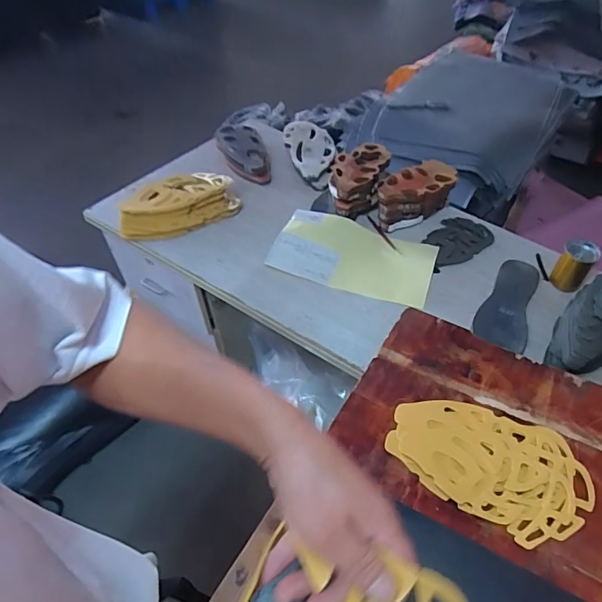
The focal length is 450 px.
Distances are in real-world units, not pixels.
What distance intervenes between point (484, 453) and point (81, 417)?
125.9 centimetres

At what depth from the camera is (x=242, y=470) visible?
4.582 ft

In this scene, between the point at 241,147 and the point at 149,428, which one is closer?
the point at 241,147

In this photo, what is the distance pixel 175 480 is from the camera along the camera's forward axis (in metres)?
1.44

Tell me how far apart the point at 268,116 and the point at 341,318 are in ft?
5.95

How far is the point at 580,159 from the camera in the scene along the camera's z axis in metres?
2.37

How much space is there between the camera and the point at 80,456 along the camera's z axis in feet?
4.83

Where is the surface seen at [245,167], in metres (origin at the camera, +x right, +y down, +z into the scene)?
(-0.129, -0.324, 1.243)

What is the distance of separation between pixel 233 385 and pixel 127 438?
1381 millimetres

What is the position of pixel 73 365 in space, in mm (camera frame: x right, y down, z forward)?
(-165, 52, 357)

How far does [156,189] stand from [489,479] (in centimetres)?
92.5

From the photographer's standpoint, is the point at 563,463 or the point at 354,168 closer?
the point at 563,463

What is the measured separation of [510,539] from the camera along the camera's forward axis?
0.47 meters

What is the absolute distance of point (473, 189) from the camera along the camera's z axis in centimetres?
156.4

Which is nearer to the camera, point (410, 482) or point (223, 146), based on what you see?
point (410, 482)

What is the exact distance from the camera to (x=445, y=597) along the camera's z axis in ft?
0.84

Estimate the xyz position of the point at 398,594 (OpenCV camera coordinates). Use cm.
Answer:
(6.4, 19.5, 26.7)

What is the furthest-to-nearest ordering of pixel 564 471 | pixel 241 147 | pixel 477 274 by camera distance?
pixel 241 147 > pixel 477 274 > pixel 564 471

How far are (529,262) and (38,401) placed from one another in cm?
133.1

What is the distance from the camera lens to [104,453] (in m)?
1.52

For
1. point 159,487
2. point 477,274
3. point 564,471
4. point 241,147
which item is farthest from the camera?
point 159,487

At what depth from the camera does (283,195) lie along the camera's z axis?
121.2 centimetres

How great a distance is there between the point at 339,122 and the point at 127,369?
7.223 feet
